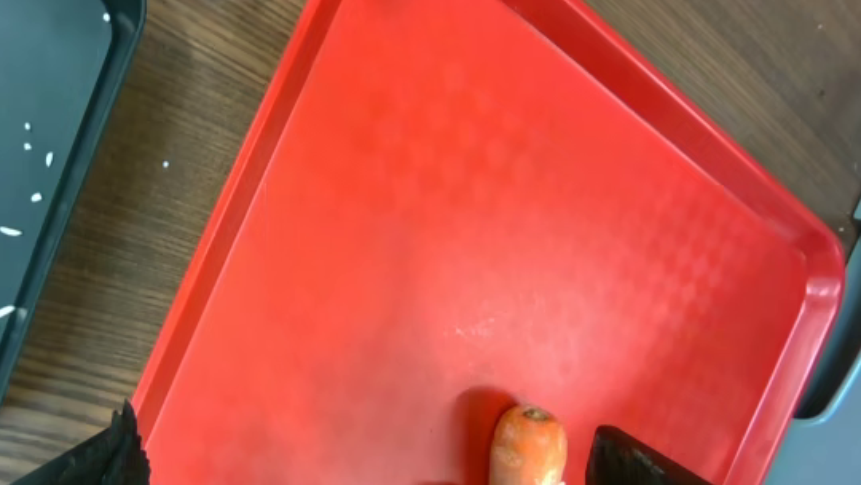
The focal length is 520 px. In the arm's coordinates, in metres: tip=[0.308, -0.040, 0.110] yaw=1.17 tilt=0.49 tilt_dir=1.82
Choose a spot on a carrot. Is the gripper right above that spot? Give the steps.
Carrot: pixel (528, 449)
Spot straight below the gripper: (246, 307)
Gap right in the picture ≈ 0.123 m
Gap up in the picture ≈ -0.072 m
Picture right, in the arm's axes = (cos(yaw), sin(yaw)) = (cos(1.17), sin(1.17)) = (0.390, 0.921)
Picture up, in the arm's axes = (-sin(yaw), cos(yaw)) = (-0.921, 0.390)
Move = gap right × picture right + gap up × picture up = 0.123 × (0.390, 0.921) + (-0.072) × (-0.921, 0.390) = (0.114, 0.085) m
Goal = tip + move = (0.308, -0.040) + (0.114, 0.085) = (0.422, 0.045) m
Length of the move = √(0.114² + 0.085²) = 0.142 m
Lined up (within 0.02 m)? 0.142 ≥ 0.02, so no
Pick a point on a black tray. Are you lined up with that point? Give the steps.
Black tray: pixel (27, 45)
Spot straight below the gripper: (246, 307)
Gap right in the picture ≈ -0.068 m
Gap up in the picture ≈ 0.091 m
Picture right, in the arm's axes = (cos(yaw), sin(yaw)) = (cos(1.17), sin(1.17)) = (0.390, 0.921)
Picture up, in the arm's axes = (-sin(yaw), cos(yaw)) = (-0.921, 0.390)
Move = gap right × picture right + gap up × picture up = -0.068 × (0.390, 0.921) + 0.091 × (-0.921, 0.390) = (-0.110, -0.027) m
Goal = tip + move = (0.308, -0.040) + (-0.110, -0.027) = (0.198, -0.067) m
Length of the move = √((-0.110)² + (-0.027)²) = 0.113 m
Lined up (within 0.02 m)? 0.113 ≥ 0.02, so no
